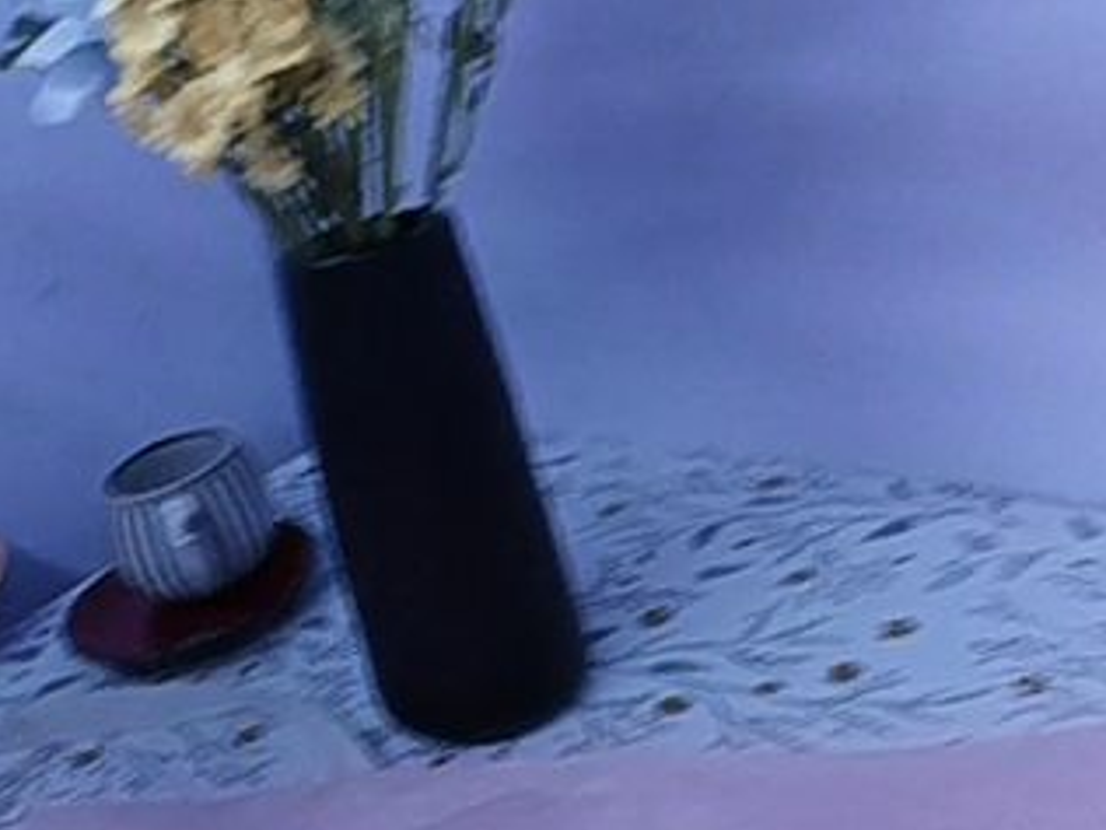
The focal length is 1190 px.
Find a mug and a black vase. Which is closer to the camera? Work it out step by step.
Mug: pixel (187, 499), depth ≈ 58.3 cm
Black vase: pixel (460, 590), depth ≈ 46.1 cm
Compare the depths: 46.1 < 58.3
Closer to the camera: black vase
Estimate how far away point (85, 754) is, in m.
0.521
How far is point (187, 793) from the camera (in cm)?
48.6
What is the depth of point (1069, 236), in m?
0.544
